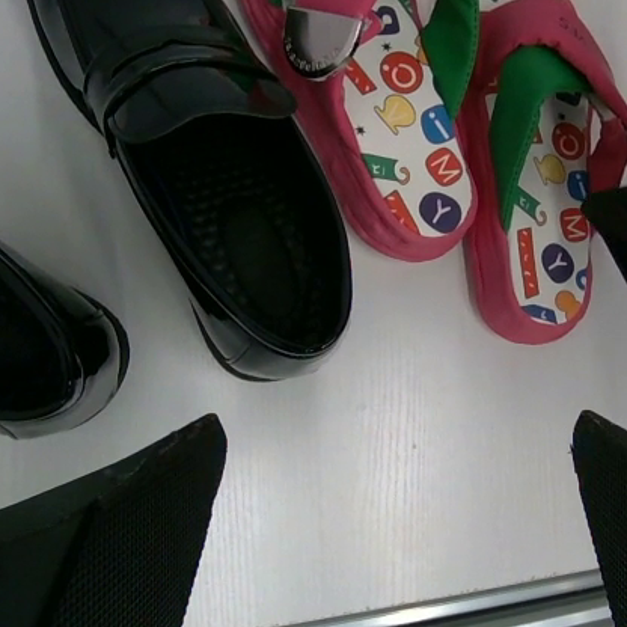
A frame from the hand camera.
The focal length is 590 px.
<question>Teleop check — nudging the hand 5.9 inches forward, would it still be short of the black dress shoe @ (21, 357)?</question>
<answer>no</answer>
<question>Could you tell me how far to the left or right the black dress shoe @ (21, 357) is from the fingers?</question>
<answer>left 6.9 inches</answer>
